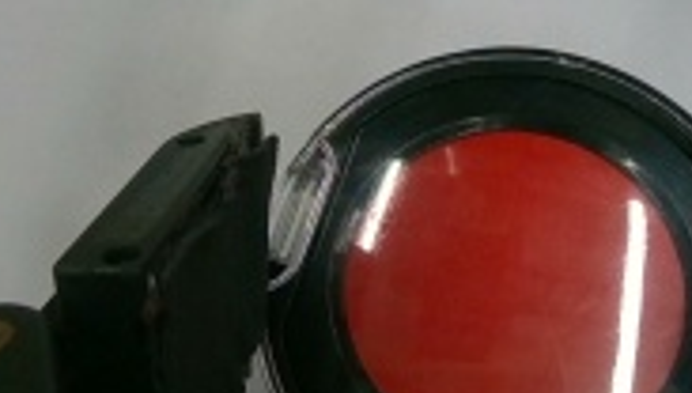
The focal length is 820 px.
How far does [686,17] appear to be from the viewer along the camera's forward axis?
19.2cm

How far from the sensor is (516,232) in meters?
0.082

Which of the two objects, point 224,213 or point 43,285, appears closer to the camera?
point 224,213

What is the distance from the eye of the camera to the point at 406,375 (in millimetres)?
80

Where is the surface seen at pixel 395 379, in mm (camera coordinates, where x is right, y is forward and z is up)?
(5, 80, -18)

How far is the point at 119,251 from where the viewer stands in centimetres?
7.1

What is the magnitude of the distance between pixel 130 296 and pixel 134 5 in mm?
153

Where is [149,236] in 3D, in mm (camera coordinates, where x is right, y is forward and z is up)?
(-16, 72, -3)

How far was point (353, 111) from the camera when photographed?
88 mm

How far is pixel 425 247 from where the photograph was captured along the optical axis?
8.3 centimetres

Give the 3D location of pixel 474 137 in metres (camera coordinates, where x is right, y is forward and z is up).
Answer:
(0.014, 0.086, 0.006)

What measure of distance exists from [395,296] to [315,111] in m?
0.114

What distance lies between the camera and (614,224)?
0.082 meters

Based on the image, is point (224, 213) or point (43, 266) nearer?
point (224, 213)

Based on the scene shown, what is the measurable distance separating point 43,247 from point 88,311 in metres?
0.125

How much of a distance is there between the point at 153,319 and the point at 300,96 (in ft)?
0.426

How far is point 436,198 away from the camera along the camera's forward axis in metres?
0.084

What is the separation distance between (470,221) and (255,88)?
0.120 metres

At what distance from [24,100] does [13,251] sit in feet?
0.122

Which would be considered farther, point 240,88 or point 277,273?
point 240,88

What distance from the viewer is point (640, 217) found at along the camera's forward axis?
0.082m
